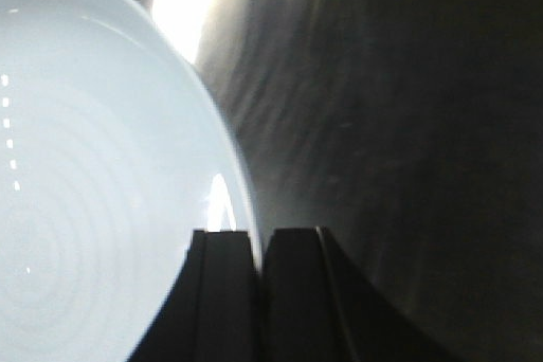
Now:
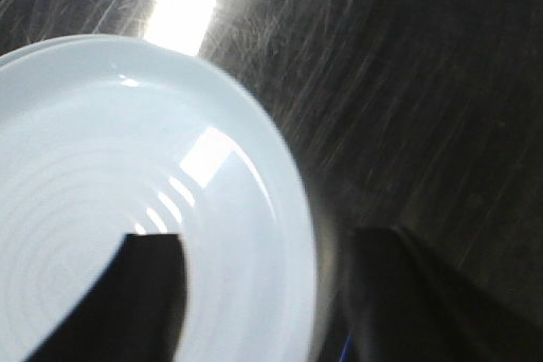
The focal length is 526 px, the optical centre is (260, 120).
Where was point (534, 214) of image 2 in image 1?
[369, 186]
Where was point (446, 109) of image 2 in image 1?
[308, 120]
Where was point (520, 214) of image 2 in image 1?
[359, 187]
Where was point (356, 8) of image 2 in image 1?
[245, 54]
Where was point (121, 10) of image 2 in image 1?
hidden
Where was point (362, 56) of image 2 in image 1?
[250, 88]
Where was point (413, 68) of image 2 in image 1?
[285, 93]
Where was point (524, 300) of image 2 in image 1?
[364, 246]
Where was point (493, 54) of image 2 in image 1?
[339, 78]
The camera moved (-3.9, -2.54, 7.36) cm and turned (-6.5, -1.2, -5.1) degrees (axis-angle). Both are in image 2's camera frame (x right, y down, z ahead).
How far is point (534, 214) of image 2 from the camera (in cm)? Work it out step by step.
In image 1: (369, 186)
Lens distortion: small
Without the rotation = (369, 186) rotated by (6.5, 1.2, 5.1) degrees = (376, 136)
Parallax in x = 376 - 534 = -158 px
Pixels from centre = 376 - 260 = 116 px
Depth = (focal length * move right - pixels from centre * move ahead) / parallax = (526 * (-3.9) - 116 * 7.36) / (-158) = (-2051.4 - 853.76) / (-158) = -2905.16 / (-158) = 18.4 cm
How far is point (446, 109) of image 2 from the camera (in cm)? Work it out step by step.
In image 1: (308, 120)
Lens distortion: small
Without the rotation = (308, 120) rotated by (6.5, 1.2, 5.1) degrees = (322, 65)
Parallax in x = 322 - 446 = -124 px
Pixels from centre = 322 - 260 = 62 px
Depth = (focal length * move right - pixels from centre * move ahead) / parallax = (526 * (-3.9) - 62 * 7.36) / (-124) = (-2051.4 - 456.32) / (-124) = -2507.72 / (-124) = 20.2 cm
